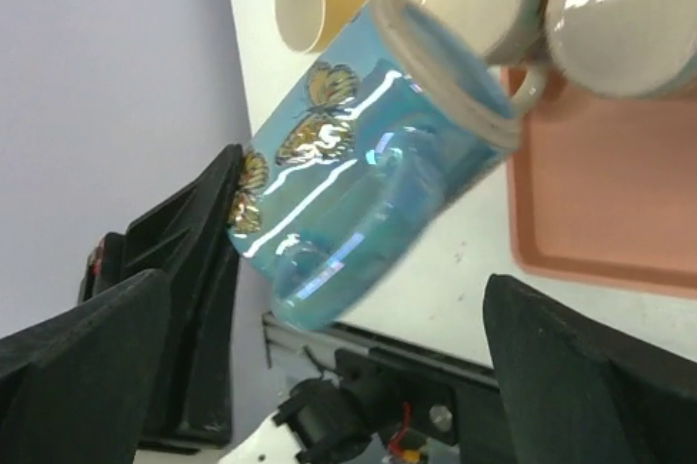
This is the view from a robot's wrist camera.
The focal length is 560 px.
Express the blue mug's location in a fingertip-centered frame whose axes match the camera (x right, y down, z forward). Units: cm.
(2.4, -5.1, 4.5)
